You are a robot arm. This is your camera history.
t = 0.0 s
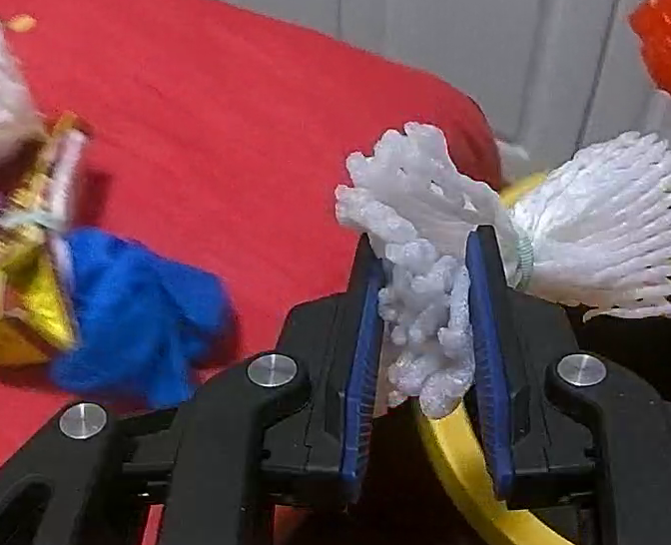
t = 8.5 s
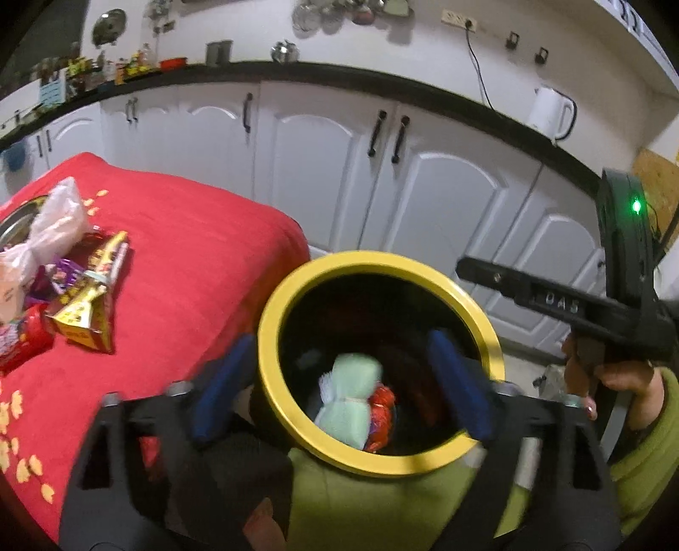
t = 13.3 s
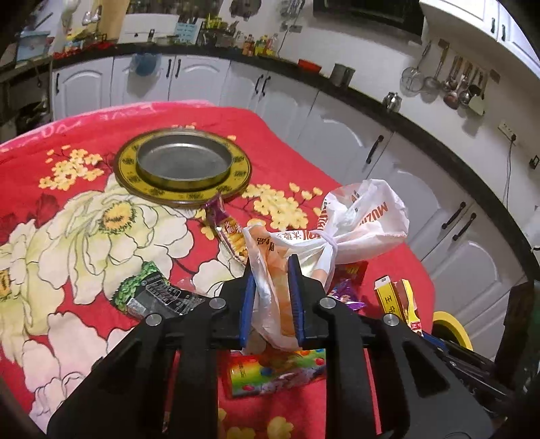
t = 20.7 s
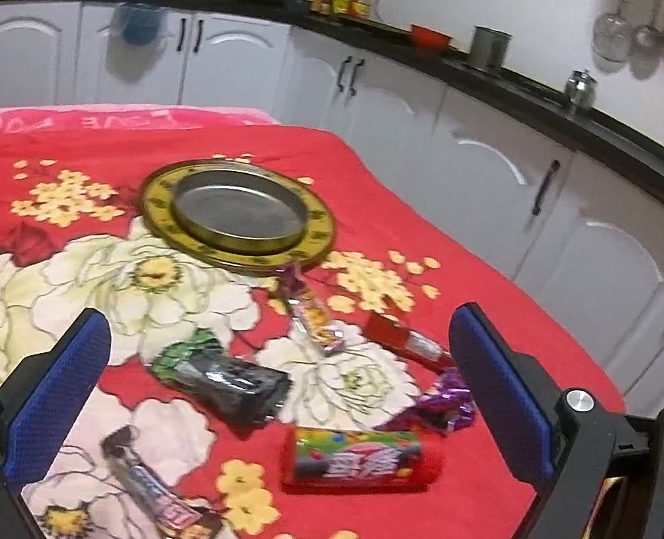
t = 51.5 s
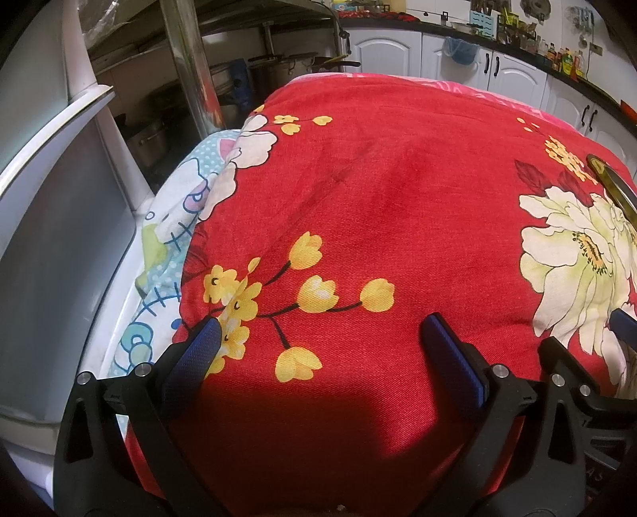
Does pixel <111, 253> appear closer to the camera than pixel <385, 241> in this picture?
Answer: no
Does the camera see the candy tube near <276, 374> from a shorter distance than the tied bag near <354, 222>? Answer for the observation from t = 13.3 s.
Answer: yes
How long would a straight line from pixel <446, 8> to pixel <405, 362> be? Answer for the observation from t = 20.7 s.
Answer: approx. 1.679 m
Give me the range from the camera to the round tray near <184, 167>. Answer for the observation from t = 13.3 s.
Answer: approx. 0.259 m
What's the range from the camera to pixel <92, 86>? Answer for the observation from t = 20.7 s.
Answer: approx. 1.172 m
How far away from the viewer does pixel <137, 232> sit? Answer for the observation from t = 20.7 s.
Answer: approx. 0.323 m
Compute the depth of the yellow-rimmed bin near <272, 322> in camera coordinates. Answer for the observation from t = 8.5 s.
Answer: approx. 0.245 m
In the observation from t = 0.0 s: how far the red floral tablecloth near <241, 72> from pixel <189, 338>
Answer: approx. 0.173 m
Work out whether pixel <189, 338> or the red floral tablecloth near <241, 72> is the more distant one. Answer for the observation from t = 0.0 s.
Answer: the red floral tablecloth near <241, 72>
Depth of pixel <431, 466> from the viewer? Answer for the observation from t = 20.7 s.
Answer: approx. 0.222 m
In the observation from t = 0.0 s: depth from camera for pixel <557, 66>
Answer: approx. 0.724 m
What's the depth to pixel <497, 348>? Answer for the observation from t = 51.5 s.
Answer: approx. 0.079 m
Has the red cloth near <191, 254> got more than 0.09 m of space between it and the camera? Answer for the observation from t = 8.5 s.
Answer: yes
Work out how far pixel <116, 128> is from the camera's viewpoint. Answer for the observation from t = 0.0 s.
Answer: approx. 0.291 m
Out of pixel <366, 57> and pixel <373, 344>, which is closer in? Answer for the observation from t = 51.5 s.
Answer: pixel <373, 344>
